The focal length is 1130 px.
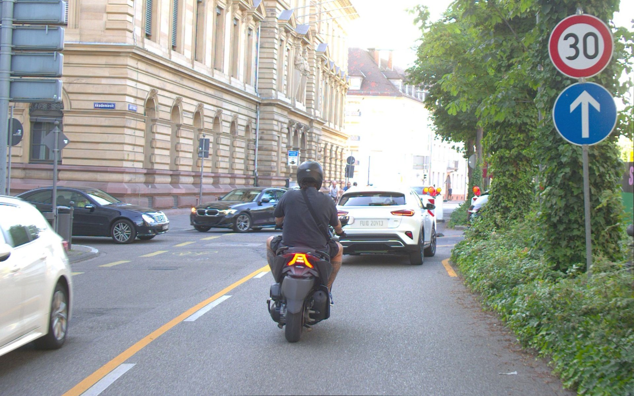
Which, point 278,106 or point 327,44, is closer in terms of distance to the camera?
point 278,106

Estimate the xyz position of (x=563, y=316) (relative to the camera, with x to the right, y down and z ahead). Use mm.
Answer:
(2053, 1009, 9339)

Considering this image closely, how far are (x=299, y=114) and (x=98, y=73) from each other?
2846cm

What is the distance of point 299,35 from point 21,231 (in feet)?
175

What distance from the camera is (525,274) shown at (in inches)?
539

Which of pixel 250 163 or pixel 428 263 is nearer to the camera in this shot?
pixel 428 263

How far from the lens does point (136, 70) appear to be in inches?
1472

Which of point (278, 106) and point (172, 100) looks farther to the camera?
point (278, 106)

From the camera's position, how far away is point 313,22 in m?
69.6

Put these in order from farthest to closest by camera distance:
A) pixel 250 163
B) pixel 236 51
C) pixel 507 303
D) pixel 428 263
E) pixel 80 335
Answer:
1. pixel 250 163
2. pixel 236 51
3. pixel 428 263
4. pixel 507 303
5. pixel 80 335

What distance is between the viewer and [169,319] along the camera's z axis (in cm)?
1259

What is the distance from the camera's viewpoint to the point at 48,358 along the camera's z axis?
9910 millimetres

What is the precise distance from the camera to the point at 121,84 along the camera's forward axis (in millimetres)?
37416

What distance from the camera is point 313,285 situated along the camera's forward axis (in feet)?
33.1

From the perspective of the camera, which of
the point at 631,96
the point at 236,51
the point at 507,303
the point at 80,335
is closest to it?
the point at 80,335

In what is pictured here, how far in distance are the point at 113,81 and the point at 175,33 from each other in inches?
212

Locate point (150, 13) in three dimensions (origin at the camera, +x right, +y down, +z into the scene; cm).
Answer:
(-564, -619, 3891)

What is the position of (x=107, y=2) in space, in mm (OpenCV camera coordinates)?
(-6887, -6347, 37624)

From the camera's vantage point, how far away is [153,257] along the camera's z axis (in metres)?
23.3

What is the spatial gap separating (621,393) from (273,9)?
52.0 meters

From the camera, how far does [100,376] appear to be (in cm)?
868

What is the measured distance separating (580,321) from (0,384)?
462cm

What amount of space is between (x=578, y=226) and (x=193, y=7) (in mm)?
34553
